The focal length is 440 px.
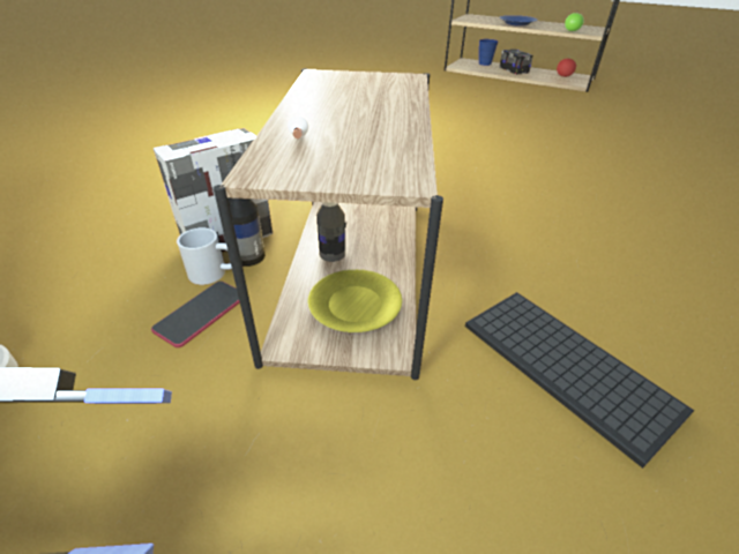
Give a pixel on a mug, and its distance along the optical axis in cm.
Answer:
[202,259], 77.3 cm

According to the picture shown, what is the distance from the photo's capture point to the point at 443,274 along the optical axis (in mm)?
840

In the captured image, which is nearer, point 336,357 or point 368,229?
point 336,357

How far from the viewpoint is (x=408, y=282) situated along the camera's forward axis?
2.627ft

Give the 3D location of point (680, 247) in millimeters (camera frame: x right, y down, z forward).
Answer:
(650, -61, 920)

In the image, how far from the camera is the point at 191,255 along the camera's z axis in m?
0.765

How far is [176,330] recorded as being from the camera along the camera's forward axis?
2.310 feet

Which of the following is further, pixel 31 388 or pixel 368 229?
pixel 368 229

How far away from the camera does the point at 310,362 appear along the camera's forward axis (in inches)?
25.67

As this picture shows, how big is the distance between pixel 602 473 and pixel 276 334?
0.483m

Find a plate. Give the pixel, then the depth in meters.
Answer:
(355, 300), 0.754 meters

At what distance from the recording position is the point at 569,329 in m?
0.706

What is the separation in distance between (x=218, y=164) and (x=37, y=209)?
0.536 m

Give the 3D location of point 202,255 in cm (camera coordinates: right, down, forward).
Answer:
(-29.1, -3.7, 77.0)

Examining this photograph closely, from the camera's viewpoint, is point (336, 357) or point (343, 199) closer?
point (343, 199)

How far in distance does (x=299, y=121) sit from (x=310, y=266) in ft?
1.058

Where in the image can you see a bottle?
[330, 232]

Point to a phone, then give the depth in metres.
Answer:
(196,314), 0.733 metres

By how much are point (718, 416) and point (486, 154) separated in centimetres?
87.8

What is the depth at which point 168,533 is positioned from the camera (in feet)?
1.574

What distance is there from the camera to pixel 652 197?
1.085 m
